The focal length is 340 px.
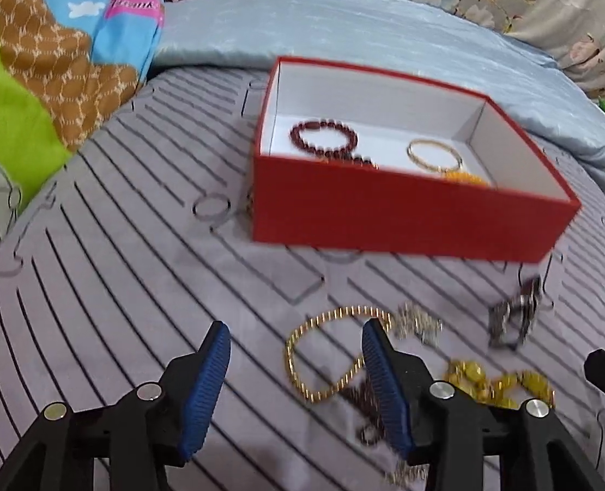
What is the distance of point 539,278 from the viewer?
20.5 cm

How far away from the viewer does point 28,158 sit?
0.689 ft

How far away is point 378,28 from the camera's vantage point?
581mm

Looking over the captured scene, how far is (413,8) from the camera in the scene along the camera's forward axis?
0.85 meters

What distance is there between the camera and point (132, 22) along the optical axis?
0.38 m

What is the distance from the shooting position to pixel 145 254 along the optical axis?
0.626ft

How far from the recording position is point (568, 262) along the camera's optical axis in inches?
9.16

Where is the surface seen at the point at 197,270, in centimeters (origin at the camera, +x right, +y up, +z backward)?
(-6.1, -1.5, -18.9)

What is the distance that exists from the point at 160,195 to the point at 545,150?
497 millimetres

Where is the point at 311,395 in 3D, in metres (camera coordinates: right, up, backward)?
(0.005, -0.073, -0.151)

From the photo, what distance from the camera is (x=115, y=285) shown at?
17.3 centimetres

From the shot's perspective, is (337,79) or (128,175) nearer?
(128,175)

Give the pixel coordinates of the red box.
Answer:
(403, 212)

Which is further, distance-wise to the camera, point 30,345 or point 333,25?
point 333,25

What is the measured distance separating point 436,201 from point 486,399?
0.377ft

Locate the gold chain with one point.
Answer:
(321,354)

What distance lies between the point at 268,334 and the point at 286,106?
238 mm

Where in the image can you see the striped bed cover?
(130,267)

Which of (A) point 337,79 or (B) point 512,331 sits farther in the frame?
(A) point 337,79

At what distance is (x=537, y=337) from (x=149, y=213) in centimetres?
28.2
